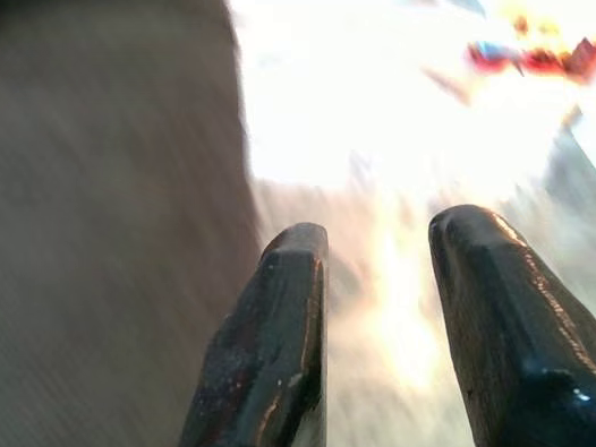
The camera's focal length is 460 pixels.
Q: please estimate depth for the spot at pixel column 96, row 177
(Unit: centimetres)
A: 24.0 centimeters.
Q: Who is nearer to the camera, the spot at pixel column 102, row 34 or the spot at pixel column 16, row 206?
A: The spot at pixel column 16, row 206.
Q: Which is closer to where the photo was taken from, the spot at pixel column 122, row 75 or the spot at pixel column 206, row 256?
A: The spot at pixel column 206, row 256.
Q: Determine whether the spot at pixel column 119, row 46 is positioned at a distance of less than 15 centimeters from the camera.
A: No.
